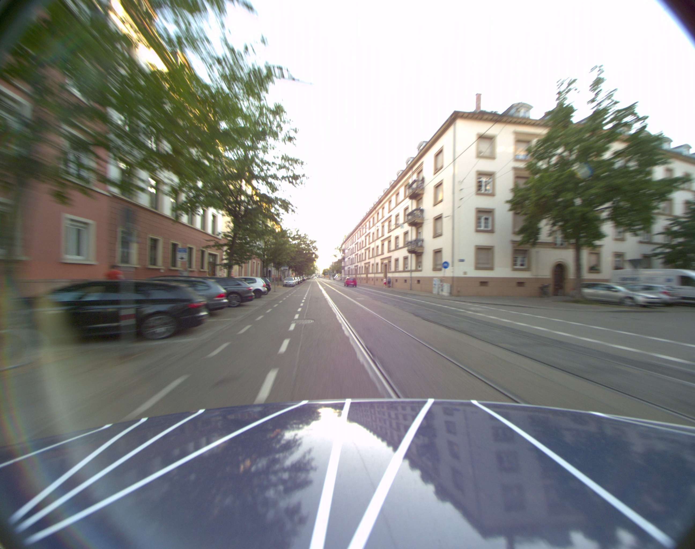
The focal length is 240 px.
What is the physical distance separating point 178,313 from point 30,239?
729cm

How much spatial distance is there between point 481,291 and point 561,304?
17.7 ft

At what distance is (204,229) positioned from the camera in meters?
21.6

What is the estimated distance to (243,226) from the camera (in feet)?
45.9

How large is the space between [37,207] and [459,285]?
927 inches

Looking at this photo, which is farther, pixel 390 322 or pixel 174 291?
pixel 390 322

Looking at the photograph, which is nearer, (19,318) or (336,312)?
(19,318)

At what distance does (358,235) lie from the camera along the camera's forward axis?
67.5 metres

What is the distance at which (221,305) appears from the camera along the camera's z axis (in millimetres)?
9309

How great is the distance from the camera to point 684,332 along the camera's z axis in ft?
26.6

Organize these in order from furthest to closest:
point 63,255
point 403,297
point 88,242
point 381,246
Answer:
point 381,246
point 403,297
point 88,242
point 63,255

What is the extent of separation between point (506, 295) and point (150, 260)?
86.2 ft

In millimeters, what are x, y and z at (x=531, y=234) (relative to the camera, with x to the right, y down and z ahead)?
(12571, -2962, 16764)

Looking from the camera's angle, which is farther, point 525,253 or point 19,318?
point 525,253

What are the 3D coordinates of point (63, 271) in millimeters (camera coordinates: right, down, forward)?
(-11078, -232, 9482)

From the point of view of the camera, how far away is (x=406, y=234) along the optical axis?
31.8 m

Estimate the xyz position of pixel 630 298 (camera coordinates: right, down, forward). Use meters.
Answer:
(17.65, 1.35, 15.31)

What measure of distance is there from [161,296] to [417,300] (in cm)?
1501

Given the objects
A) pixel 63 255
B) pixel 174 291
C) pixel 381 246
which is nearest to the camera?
pixel 174 291

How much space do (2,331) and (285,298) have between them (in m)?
14.3

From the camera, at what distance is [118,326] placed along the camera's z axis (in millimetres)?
5477

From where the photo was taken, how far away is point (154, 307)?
5.98 m

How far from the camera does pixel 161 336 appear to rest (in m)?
5.94
